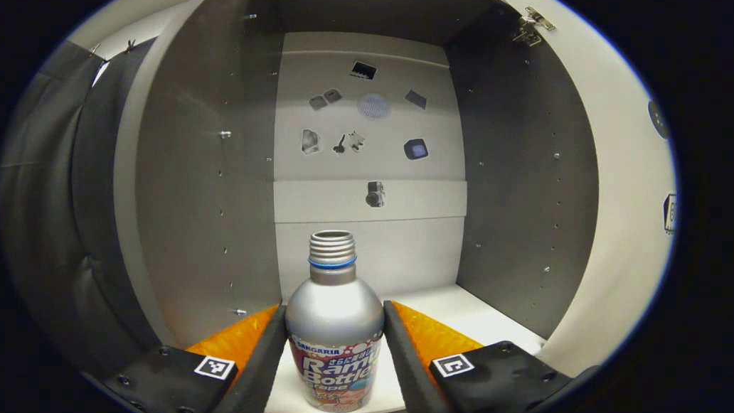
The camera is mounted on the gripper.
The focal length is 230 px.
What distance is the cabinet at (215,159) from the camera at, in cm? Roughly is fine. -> About 15 centimeters
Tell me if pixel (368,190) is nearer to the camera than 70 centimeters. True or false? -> True
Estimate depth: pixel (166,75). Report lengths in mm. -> About 67 millimeters
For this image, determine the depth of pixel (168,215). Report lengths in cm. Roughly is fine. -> About 9 centimeters
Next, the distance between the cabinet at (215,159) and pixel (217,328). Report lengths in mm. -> About 158 millimeters
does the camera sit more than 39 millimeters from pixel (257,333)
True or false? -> True
